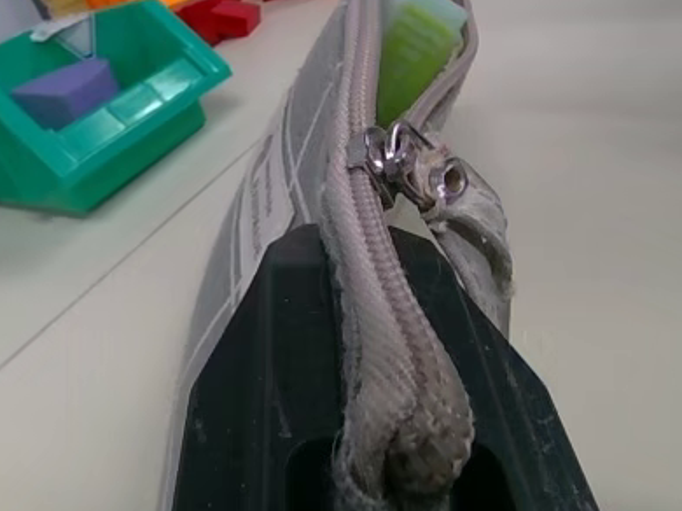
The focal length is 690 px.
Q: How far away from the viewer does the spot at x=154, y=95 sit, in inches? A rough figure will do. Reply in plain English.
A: I'd estimate 13 inches.
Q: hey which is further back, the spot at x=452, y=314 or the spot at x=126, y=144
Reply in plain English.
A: That's the spot at x=126, y=144.
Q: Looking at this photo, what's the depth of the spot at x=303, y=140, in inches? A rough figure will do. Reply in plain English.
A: Estimated at 5 inches.
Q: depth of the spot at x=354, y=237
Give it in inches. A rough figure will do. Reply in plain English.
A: Around 3 inches.
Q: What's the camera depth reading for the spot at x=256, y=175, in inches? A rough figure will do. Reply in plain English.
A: 5 inches.
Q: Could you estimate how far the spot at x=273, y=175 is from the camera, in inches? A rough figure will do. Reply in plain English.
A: About 5 inches.
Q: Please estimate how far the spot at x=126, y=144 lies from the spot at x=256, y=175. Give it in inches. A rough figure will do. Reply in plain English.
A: Best guess: 8 inches.
